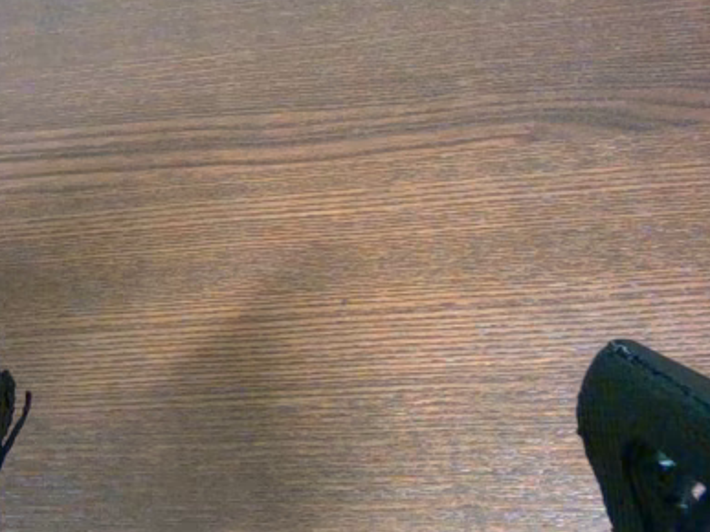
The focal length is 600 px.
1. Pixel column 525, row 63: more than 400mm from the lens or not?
No.
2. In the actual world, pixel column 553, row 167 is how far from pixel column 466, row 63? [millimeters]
I get 68mm.
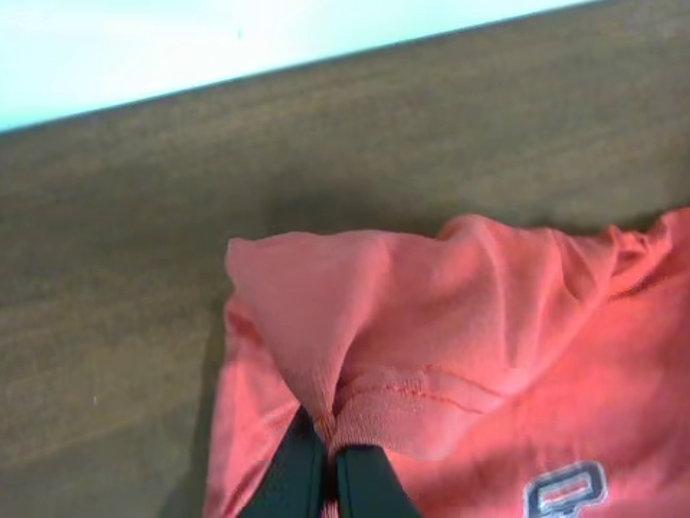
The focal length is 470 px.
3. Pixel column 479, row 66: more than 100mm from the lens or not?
Yes.
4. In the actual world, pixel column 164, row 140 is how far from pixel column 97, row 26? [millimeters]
I get 62mm.
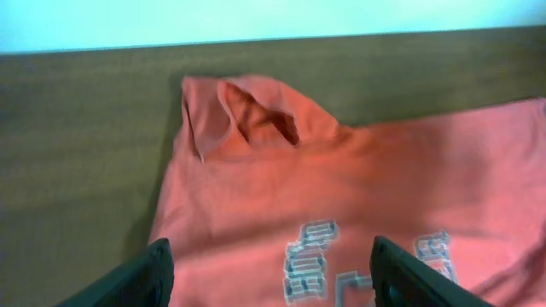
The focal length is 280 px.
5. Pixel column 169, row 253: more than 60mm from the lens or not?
Yes.
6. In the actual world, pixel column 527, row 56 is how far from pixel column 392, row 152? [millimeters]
I get 420mm.
